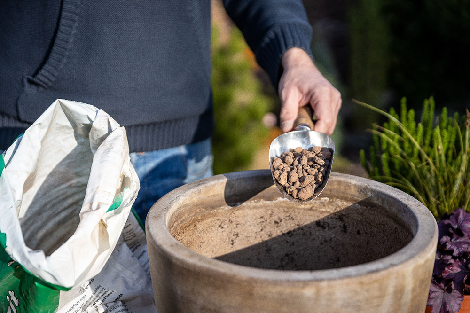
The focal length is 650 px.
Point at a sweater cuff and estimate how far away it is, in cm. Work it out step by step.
Pixel: (280, 46)
Opposite edges: (262, 68), (306, 23)
Span in the image = √((306 − 262)² + (68 − 23)²) = 63 px
Actual span ≈ 10.6 cm
Depth = focal length × actual span / span in the image = 650 × 10.6 / 63 = 109.4 cm
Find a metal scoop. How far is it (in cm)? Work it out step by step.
Pixel: (304, 142)
Opposite edges: (296, 202), (306, 106)
Span in the image = √((306 − 296)² + (202 − 106)²) = 97 px
Actual span ≈ 14.6 cm
Depth = focal length × actual span / span in the image = 650 × 14.6 / 97 = 97.8 cm
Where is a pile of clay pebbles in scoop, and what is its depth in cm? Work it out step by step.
Pixel: (301, 170)
Opposite edges: (279, 183), (332, 152)
Span in the image = √((332 − 279)² + (183 − 152)²) = 61 px
Actual span ≈ 8.6 cm
Depth = focal length × actual span / span in the image = 650 × 8.6 / 61 = 91.6 cm
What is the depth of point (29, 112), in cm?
99.0
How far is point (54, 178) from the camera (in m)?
0.829
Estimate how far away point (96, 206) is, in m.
0.728
